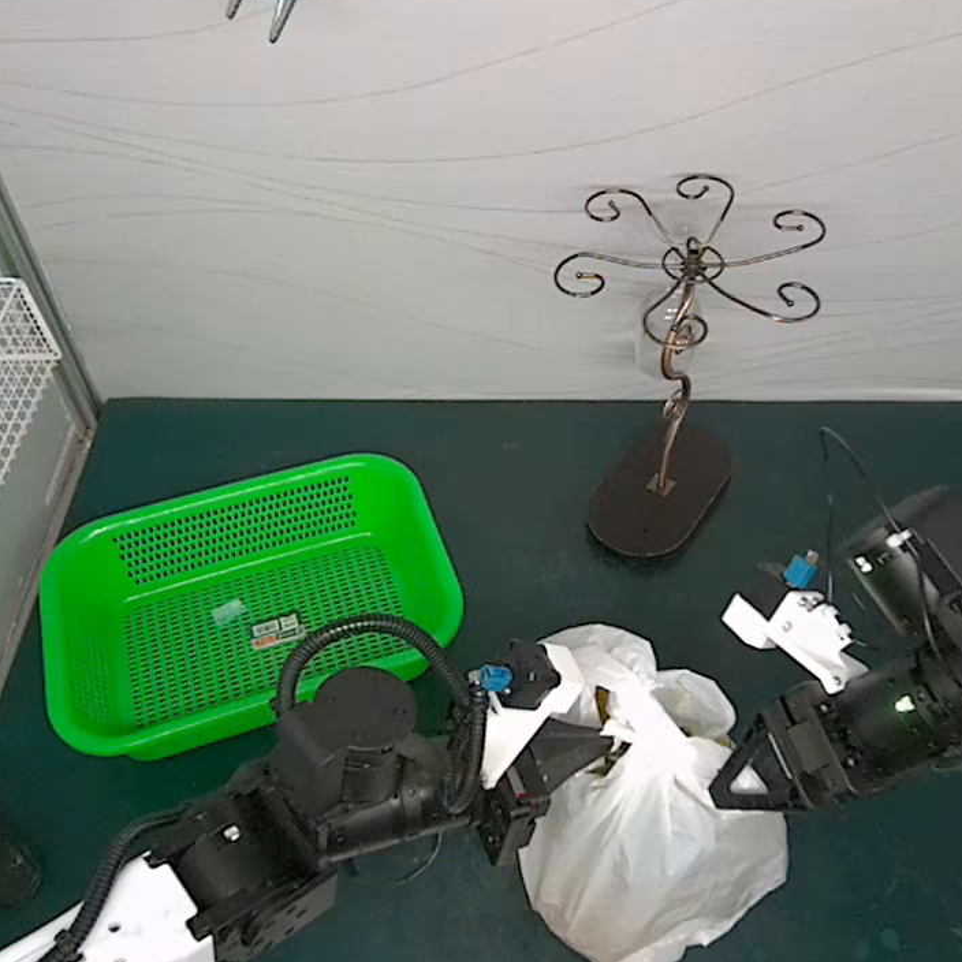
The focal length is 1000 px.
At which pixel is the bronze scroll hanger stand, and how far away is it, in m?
(663, 488), 1.131 m
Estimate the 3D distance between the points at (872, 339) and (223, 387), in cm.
79.7
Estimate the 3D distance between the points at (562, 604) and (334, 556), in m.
0.255
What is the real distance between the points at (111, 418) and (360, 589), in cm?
43.8
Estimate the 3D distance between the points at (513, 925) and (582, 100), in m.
0.760
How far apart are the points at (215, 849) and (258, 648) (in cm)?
48.1
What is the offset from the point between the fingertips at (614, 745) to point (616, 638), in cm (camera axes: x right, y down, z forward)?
0.7, -6.5, 5.4
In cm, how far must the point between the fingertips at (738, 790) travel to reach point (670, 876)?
9.0
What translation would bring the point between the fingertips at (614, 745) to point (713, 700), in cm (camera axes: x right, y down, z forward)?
7.7, -2.0, 5.1
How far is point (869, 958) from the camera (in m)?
0.833
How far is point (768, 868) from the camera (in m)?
0.792
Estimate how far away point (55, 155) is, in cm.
99.5
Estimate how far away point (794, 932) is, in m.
0.840
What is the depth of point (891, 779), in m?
0.571
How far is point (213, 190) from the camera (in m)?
1.031
